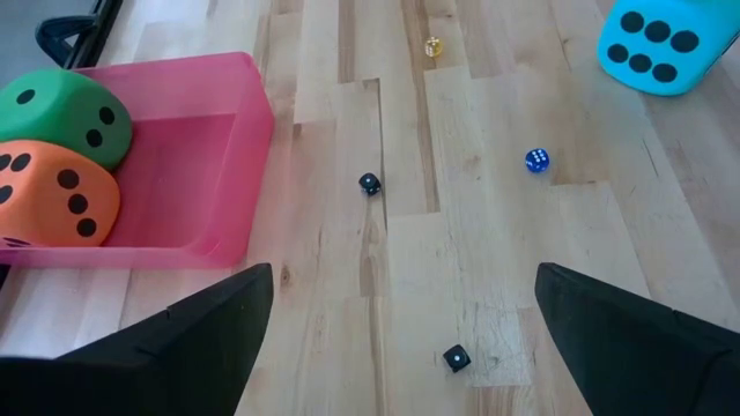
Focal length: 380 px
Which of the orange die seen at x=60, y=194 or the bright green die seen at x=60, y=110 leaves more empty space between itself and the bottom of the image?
The bright green die.
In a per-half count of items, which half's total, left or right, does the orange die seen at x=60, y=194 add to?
Left.
